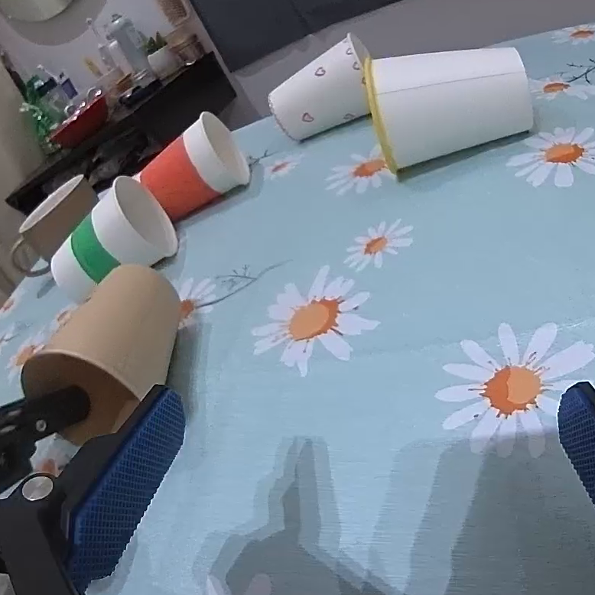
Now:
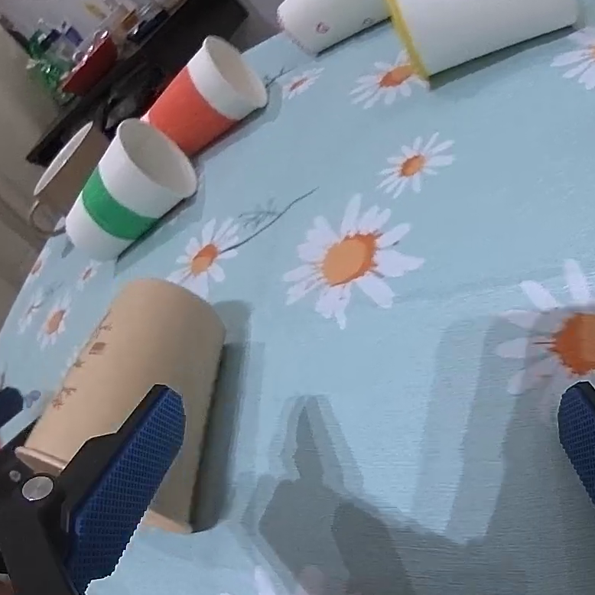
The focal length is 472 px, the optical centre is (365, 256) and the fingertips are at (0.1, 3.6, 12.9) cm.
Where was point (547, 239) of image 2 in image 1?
[487, 307]
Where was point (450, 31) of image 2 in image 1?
[421, 131]
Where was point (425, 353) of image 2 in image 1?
[374, 396]
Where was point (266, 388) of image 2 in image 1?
[231, 425]
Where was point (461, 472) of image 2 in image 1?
[402, 493]
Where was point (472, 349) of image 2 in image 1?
[415, 394]
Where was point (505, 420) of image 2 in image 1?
[440, 451]
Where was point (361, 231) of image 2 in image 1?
[326, 297]
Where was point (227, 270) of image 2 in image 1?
[201, 323]
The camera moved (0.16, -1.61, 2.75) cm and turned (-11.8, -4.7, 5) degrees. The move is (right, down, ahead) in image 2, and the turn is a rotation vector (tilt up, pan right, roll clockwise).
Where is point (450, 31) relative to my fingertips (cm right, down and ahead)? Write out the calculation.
Same point in image 1: (421, 131)
Lens distortion: too large to triangulate
Estimated depth ≈ 21.0 cm
Right of the camera ≈ 4.2 cm
Down from the camera ≈ -11.1 cm
From the fingertips = (right, down, depth) - fingertips = (4.2, -11.1, 21.0) - (0.1, 3.6, 12.9) = (4.1, -14.7, 8.1) cm
Between the fingers? no
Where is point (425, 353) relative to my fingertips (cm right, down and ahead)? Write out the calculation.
Same point in image 1: (374, 396)
Lens distortion: small
With the camera's turn undone = (374, 396) rotated by (11.8, 4.7, -5) degrees = (420, 293)
Disparity in y = 293 - 353 = -60 px
Pixels from centre = 293 - 256 = 37 px
Depth = (focal length · move down - pixels from centre · move ahead) / disparity = (472 · (-1.61) - 37 · 2.75) / (-60) = (-759.92 - 101.75) / (-60) = -861.67 / (-60) = 14.4 cm
Right of the camera = (x - centre x) · depth / focal length = (425 - 365) · 14.4 / 472 = 1.8 cm
Down from the camera = (y - centre y) · depth / focal length = (353 - 256) · 14.4 / 472 = 3.0 cm
From the fingertips = (right, down, depth) - fingertips = (1.8, 3.0, 14.4) - (0.1, 3.6, 12.9) = (1.7, -0.6, 1.5) cm
Between the fingers? no
